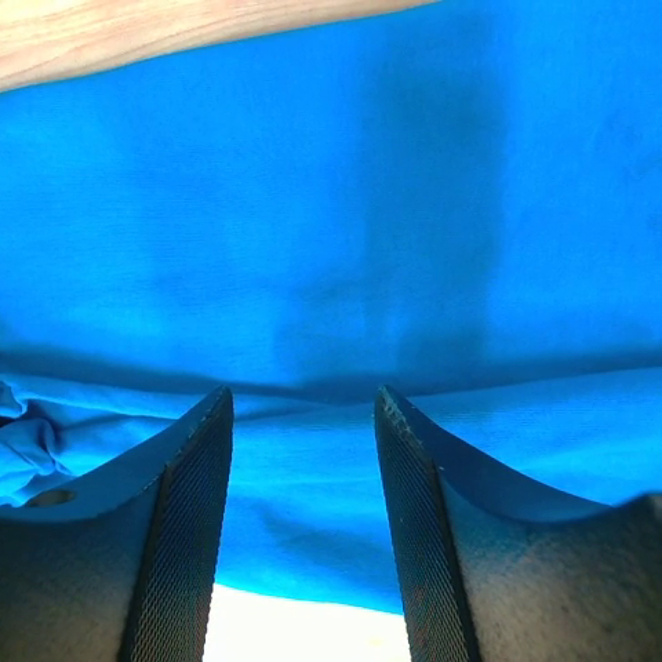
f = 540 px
is the gripper right of the blue cloth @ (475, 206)
Answer: Nope
Report the distance the blue cloth lies ahead of the fingertips along the gripper's heading. (Unit: metres)
Answer: Moving straight along its axis, the tool tip reaches the level of the blue cloth after 0.029 metres.
